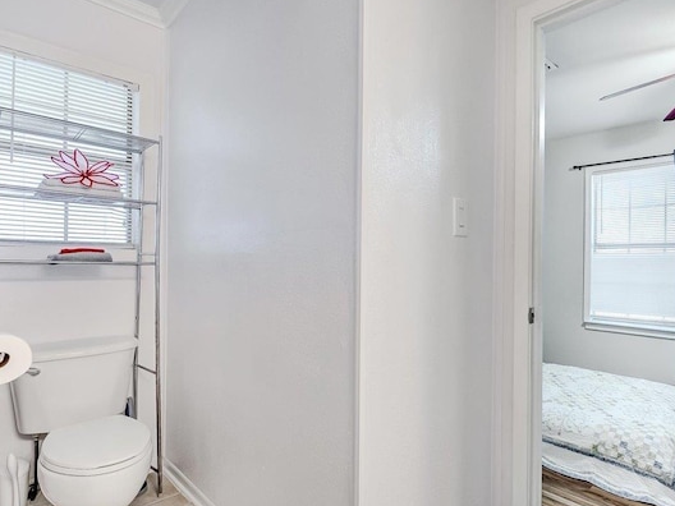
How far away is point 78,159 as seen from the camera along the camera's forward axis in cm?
187

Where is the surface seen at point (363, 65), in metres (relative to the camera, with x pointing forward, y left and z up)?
(1.17, -0.07, 0.52)

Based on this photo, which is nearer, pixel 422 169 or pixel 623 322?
pixel 422 169

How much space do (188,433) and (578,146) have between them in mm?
4306

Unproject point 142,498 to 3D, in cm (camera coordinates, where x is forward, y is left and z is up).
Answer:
(202, 92, -117)

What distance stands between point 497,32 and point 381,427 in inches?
59.8

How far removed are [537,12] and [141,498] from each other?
2.68 meters

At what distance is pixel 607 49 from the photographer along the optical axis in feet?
8.05

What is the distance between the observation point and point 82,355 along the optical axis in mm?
1902

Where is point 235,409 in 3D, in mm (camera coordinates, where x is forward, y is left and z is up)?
(1673, 399, -619)

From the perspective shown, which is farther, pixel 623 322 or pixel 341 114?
pixel 623 322

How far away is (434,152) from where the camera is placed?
4.48 ft

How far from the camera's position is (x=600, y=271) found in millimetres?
4029

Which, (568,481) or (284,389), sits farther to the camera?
(568,481)

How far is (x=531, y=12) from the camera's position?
5.01ft

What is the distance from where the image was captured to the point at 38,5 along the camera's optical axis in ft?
6.58

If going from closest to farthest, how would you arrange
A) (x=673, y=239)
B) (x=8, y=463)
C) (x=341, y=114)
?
(x=341, y=114) < (x=8, y=463) < (x=673, y=239)

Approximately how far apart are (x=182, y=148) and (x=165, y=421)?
143 centimetres

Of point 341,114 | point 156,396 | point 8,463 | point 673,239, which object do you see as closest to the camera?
point 341,114

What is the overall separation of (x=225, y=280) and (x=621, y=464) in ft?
7.46

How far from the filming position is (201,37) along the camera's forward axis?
6.52ft

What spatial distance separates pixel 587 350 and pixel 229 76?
409 cm

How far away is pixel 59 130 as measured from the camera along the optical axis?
2028 mm
